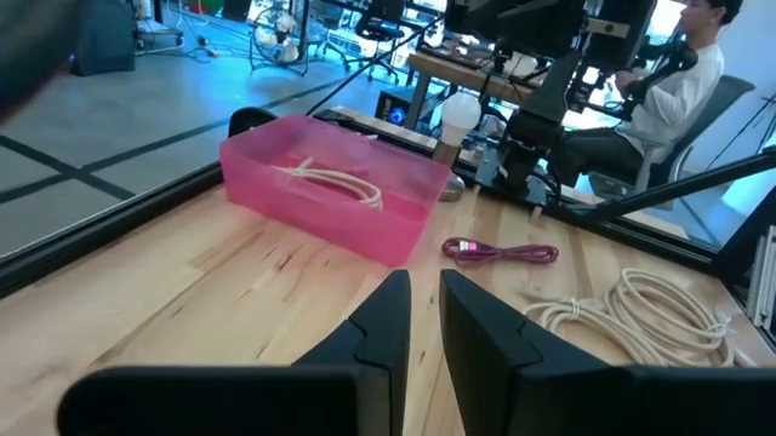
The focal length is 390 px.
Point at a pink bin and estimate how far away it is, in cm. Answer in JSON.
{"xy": [311, 205], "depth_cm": 43.4}
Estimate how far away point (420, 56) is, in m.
1.868
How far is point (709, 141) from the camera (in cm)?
326.4
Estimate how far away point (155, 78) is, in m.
3.147
